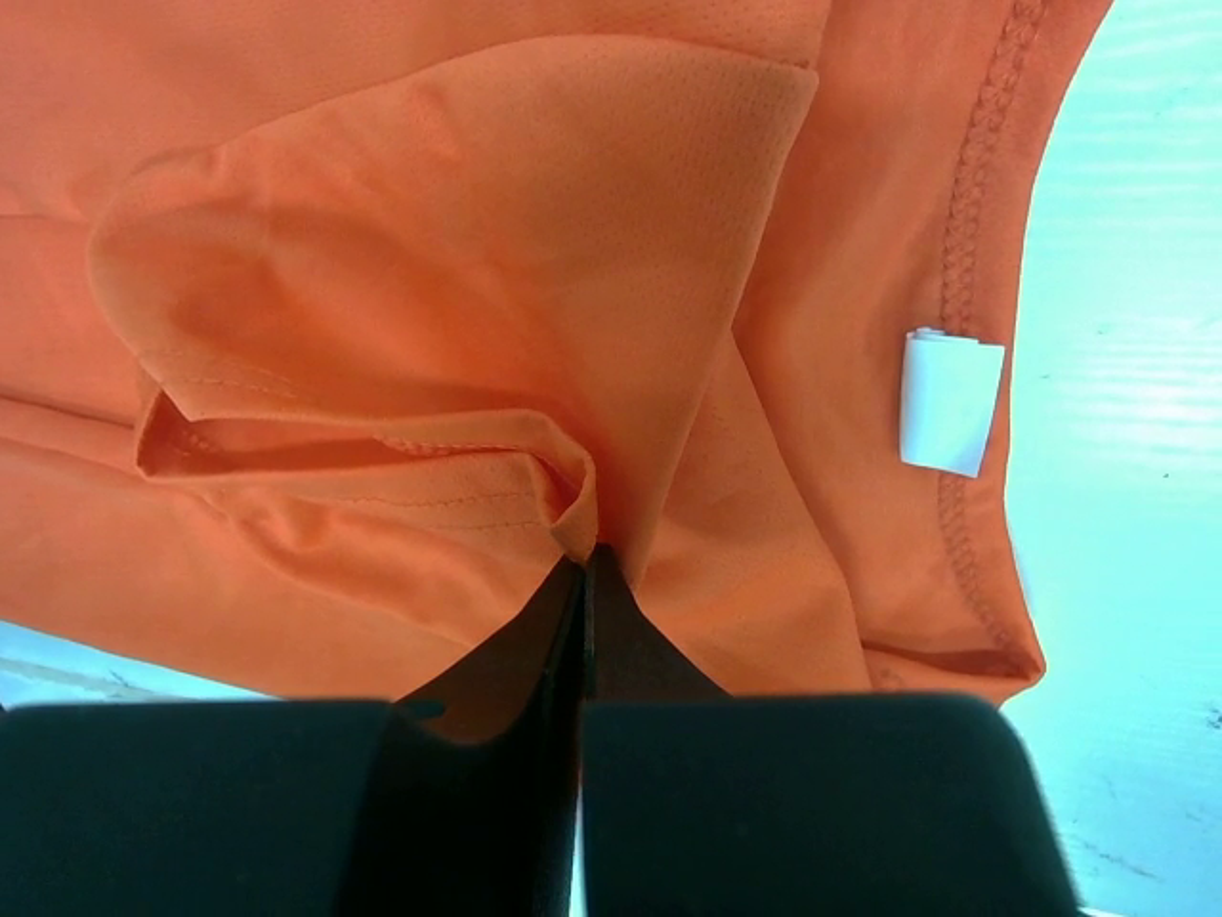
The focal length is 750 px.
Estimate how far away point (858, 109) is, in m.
0.13
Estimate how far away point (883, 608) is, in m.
0.17
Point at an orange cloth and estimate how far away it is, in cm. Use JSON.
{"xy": [472, 287], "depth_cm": 15.5}
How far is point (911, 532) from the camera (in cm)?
16.3
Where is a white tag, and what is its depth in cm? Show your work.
Position in the image: (951, 373)
Edge pixels: (932, 466), (958, 337)
Apparent size = √((958 − 932)² + (466 − 337)²) = 132 px
Real size ≈ 2.5 cm
Distance from the camera = focal length × real size ÷ apparent size = 750 × 2.5 ÷ 132 = 14.2 cm
